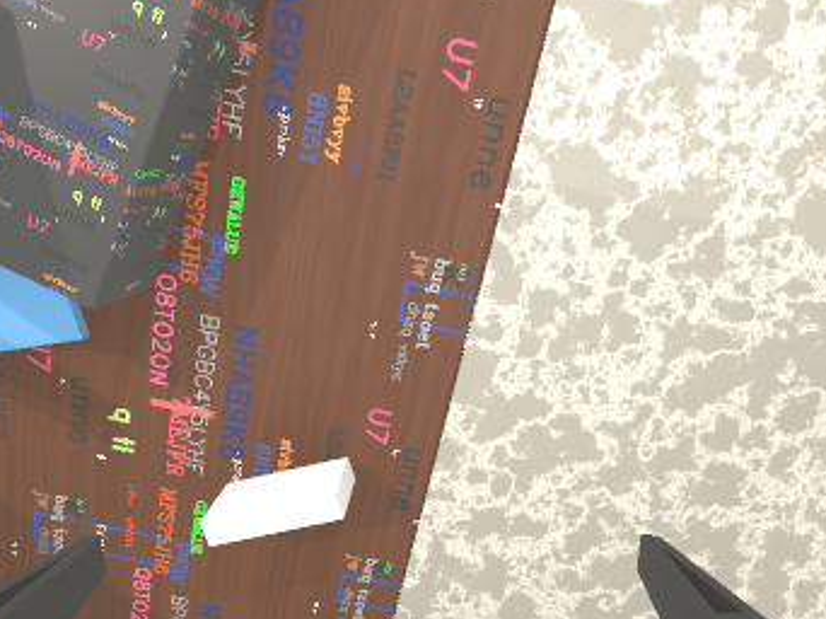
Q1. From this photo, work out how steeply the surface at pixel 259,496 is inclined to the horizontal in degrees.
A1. 90

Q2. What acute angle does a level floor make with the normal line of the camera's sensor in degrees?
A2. 76

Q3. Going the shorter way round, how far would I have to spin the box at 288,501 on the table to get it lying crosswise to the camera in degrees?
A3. 15

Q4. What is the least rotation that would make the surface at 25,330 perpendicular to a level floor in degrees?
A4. 90

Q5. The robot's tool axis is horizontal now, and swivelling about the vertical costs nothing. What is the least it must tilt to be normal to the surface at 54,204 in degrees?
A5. 90

